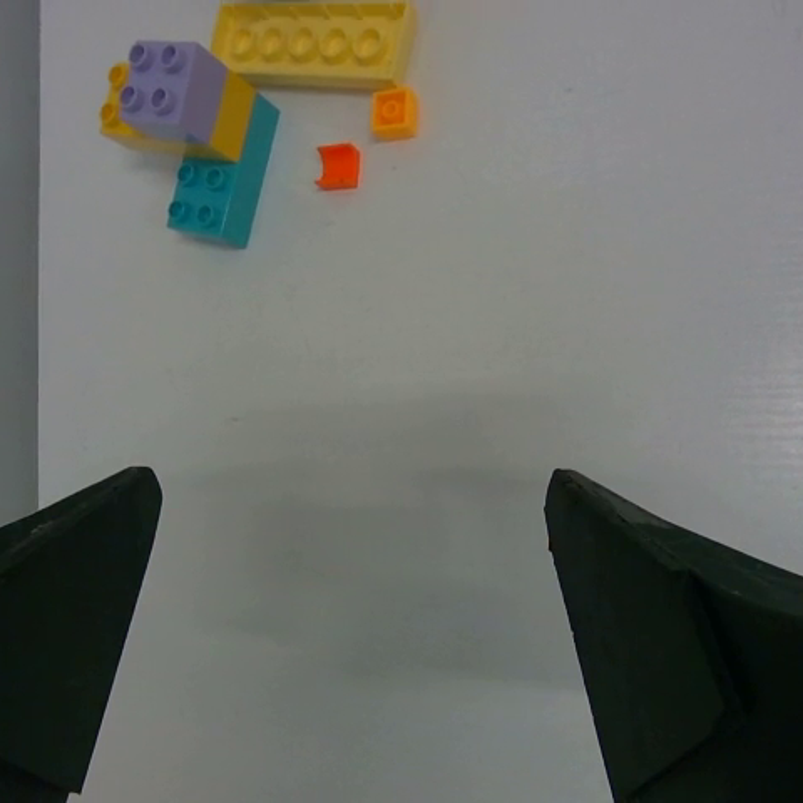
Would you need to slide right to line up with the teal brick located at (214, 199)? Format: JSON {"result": false}
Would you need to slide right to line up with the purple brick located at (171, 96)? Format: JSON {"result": false}
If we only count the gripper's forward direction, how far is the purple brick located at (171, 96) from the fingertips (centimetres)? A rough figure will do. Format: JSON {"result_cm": 16}
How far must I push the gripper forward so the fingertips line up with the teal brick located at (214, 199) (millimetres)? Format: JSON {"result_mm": 164}
